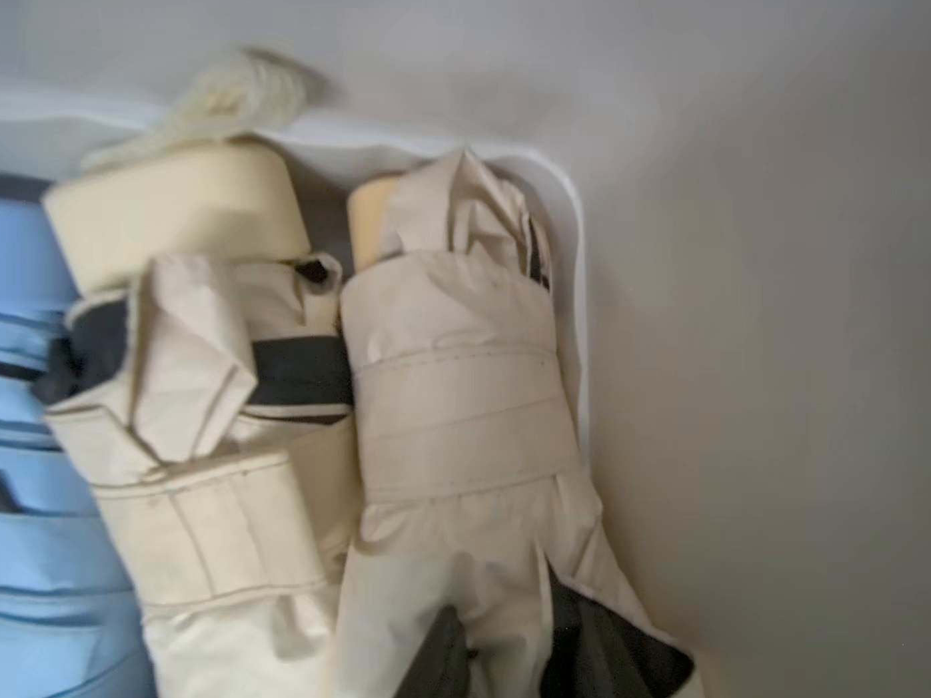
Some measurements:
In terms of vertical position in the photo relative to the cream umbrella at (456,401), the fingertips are further down.
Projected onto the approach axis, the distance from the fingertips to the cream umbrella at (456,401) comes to 2.6 centimeters.
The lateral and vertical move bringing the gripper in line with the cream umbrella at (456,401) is 1.6 centimeters to the left and 3.9 centimeters up.
